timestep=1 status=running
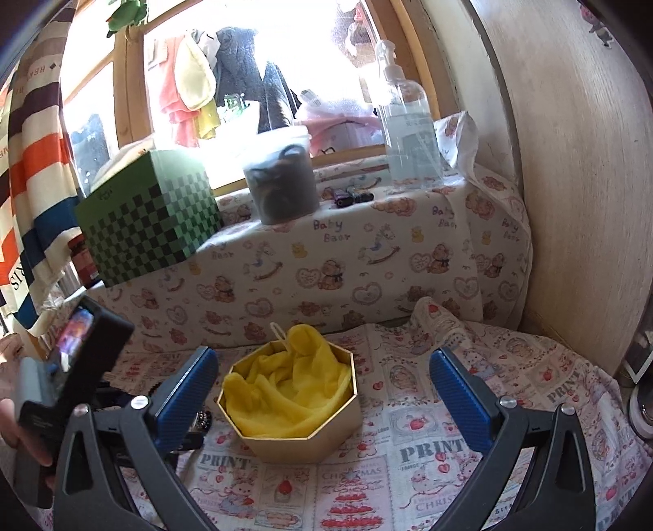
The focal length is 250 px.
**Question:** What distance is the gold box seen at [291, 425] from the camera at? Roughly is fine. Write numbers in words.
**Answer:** One hundred seventy-three millimetres.

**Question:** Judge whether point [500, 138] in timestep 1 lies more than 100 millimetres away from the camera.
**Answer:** Yes.

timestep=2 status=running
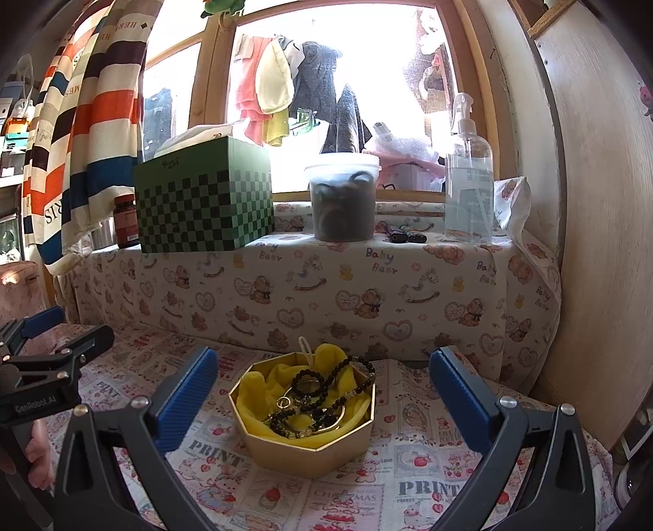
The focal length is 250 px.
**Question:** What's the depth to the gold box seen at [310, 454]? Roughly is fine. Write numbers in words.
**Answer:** One hundred thirty-two millimetres.

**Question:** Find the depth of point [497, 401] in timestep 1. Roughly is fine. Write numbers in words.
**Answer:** Sixty-one millimetres.

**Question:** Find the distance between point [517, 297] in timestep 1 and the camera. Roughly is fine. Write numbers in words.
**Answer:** Two hundred seventy-two millimetres.

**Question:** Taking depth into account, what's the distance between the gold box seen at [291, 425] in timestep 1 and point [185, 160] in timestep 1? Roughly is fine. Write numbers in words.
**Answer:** Three hundred nineteen millimetres.

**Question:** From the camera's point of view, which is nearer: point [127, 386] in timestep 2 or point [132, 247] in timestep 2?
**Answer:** Point [127, 386] in timestep 2.

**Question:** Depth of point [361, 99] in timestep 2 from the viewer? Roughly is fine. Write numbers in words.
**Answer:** Six hundred forty-nine millimetres.

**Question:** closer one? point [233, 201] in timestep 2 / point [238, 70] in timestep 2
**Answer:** Point [233, 201] in timestep 2.

